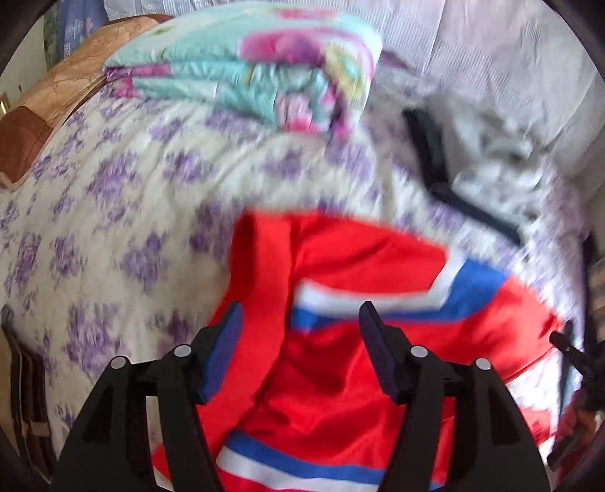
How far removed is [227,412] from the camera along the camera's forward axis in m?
0.116

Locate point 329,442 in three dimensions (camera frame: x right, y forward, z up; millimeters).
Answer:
(22, 124, -141)

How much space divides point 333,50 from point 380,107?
8.44 inches

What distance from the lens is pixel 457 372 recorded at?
6.4 cm

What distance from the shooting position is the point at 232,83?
22.8 centimetres

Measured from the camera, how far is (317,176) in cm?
22.9

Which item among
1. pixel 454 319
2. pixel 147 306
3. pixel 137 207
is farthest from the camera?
pixel 454 319

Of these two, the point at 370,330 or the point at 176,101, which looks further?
the point at 176,101

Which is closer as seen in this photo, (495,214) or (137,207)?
(137,207)

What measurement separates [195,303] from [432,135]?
0.384m

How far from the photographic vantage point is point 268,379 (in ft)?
0.441

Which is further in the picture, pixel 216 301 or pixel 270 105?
pixel 270 105

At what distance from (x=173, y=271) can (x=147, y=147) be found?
0.517ft

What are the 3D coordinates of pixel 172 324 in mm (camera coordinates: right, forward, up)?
(-96, 149, -58)

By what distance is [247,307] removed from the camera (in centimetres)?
13.9

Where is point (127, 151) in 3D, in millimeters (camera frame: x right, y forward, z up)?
(-200, 196, 112)

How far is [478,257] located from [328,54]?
1.069 feet

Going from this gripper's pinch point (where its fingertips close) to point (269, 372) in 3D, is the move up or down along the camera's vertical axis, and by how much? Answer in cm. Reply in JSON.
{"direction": "down", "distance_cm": 4.7}

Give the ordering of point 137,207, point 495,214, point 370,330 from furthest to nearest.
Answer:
1. point 495,214
2. point 137,207
3. point 370,330

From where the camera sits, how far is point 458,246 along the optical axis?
0.259 meters

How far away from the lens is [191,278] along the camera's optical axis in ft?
0.548

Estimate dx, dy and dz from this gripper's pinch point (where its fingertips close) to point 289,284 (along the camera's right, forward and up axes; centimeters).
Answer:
(-0.7, 3.0, 0.9)

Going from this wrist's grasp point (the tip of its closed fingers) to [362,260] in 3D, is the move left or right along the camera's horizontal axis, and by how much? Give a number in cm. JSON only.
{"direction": "right", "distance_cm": 5.4}

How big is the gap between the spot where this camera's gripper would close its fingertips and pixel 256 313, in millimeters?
30

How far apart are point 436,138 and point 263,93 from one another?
0.842ft

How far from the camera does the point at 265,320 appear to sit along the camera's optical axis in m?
0.143

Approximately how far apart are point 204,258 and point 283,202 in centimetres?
8.5
